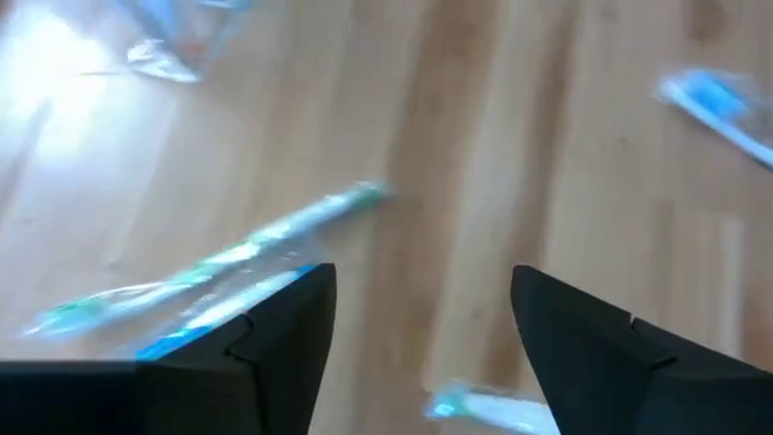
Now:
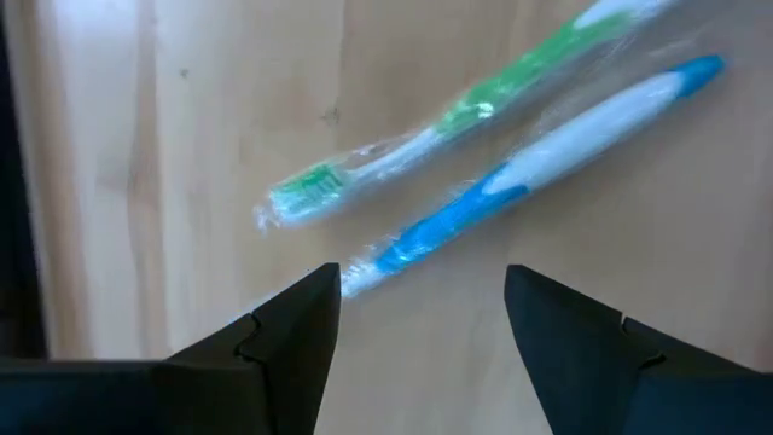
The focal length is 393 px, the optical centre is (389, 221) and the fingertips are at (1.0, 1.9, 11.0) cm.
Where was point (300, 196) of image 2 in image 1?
[60, 317]
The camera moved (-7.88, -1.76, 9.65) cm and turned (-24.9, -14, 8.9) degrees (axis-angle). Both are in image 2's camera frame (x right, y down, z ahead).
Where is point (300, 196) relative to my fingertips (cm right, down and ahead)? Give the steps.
Same point in image 1: (60, 317)
Lens distortion: small
Corrected for the turn = (60, 317) rotated by (24.9, 14, -8.9) degrees = (207, 177)
Shift in x = 207 - 300 = -93 px
Pixels from centre = 207 - 389 = -182 px
Depth = (focal length · move right - pixels from centre · move ahead) / shift = (393 · (-7.88) - (-182) · 9.65) / (-93) = (-3096.84 - (-1756.3)) / (-93) = -1340.54 / (-93) = 14.4 cm
Right of the camera = (x - centre x) · depth / focal length = (300 - 389) · 14.4 / 393 = -3.3 cm
Down from the camera = (y - centre y) · depth / focal length = (196 - 221) · 14.4 / 393 = -0.9 cm
From the fingertips = (right, down, depth) - fingertips = (-3.3, -0.9, 14.4) - (1.0, 1.9, 11.0) = (-4.3, -2.8, 3.4) cm
Is that point where the fingertips would close? no
